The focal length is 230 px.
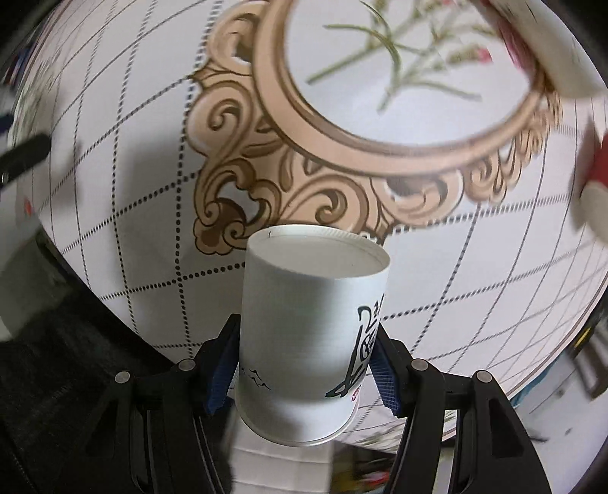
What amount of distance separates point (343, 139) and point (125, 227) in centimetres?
12.4

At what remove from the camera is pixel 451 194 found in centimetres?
9.2

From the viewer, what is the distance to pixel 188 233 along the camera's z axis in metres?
0.106

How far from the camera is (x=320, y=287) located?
6.3cm

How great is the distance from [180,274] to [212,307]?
26 millimetres

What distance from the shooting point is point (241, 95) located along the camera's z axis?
3.05 inches

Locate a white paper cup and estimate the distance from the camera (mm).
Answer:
(308,334), 67 mm

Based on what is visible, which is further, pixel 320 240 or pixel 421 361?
pixel 320 240

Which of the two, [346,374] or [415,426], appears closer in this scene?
[415,426]

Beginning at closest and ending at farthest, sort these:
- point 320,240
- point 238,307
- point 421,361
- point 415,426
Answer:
point 415,426 < point 421,361 < point 320,240 < point 238,307

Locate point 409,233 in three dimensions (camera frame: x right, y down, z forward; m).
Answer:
(0.051, -0.012, 0.102)

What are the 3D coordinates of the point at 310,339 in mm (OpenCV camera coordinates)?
(3, 25, 68)

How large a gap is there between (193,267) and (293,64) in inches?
4.30

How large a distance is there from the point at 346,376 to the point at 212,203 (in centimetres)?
9.2

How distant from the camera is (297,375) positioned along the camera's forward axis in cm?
7.2

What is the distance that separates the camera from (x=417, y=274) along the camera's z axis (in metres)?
0.112

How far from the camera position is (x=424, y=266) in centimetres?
11.0

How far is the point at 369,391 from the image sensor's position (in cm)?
16.1
